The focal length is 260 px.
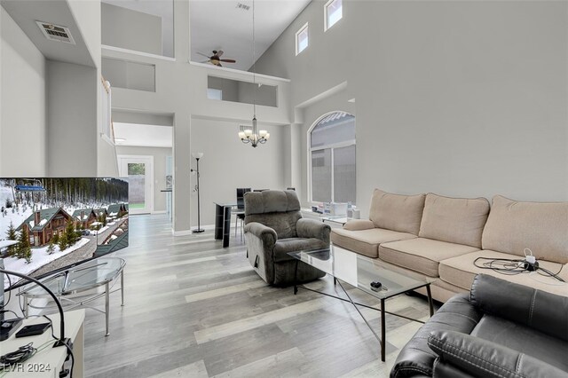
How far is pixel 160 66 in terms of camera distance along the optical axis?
542cm

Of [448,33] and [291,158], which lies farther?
[291,158]

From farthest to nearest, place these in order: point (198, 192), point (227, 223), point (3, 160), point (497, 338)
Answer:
point (198, 192)
point (227, 223)
point (3, 160)
point (497, 338)

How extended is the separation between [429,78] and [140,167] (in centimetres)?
862

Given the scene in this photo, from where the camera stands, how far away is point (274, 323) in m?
2.13

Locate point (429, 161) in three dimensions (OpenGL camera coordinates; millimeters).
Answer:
(1942, 372, -3418)

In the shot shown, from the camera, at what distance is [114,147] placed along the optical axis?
314 cm

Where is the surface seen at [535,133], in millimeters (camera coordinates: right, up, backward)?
(2423, 534, -2475)

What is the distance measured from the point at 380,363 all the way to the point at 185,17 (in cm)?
689

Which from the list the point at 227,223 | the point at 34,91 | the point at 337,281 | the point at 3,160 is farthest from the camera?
the point at 227,223

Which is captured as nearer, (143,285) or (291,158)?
(143,285)

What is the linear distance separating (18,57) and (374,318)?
127 inches

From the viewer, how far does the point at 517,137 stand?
2596mm

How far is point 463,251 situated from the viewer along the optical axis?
2.45 metres

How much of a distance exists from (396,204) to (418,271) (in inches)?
49.9

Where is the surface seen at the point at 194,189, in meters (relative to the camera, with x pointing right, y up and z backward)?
(-2.12, -0.01, -6.10)

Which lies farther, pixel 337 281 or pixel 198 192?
pixel 198 192

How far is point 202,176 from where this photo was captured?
6227mm

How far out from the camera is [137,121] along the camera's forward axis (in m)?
5.57

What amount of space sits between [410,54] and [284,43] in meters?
4.40

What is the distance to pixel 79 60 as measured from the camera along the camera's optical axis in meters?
2.13

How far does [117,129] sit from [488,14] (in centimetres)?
689

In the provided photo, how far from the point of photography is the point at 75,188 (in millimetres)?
1633
